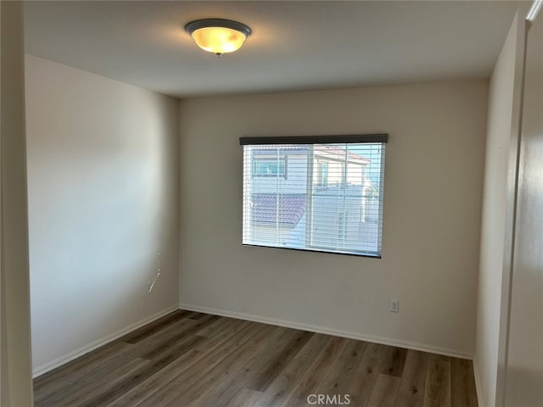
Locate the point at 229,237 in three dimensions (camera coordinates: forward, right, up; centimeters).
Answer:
(423, -45, -37)

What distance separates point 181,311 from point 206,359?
1261 mm

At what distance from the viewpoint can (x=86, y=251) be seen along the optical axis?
329 centimetres

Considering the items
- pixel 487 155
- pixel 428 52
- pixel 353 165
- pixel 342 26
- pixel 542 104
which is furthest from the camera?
pixel 353 165

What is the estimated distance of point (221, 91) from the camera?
12.8 feet

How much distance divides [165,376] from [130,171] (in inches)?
73.3

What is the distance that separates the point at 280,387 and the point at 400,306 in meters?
1.39

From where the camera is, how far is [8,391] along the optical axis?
681 mm

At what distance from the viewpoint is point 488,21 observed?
6.65 ft

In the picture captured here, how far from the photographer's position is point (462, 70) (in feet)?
9.71

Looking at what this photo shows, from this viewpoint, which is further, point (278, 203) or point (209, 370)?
point (278, 203)

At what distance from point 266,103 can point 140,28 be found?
6.23 ft

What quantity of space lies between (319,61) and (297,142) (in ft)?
3.66

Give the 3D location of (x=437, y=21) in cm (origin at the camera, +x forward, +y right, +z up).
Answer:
(204, 86, 95)

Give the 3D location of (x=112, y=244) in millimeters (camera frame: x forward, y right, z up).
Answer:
(3574, -1445, -374)

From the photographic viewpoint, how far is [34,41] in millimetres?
2449

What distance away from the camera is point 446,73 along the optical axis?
305 centimetres

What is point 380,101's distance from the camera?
3523mm

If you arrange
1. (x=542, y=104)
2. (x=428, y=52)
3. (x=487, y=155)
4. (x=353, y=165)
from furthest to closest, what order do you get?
(x=353, y=165)
(x=487, y=155)
(x=428, y=52)
(x=542, y=104)

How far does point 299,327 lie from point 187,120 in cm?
249

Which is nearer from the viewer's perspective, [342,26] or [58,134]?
[342,26]

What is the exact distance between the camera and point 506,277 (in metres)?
1.08

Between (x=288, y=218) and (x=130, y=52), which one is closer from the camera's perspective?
(x=130, y=52)
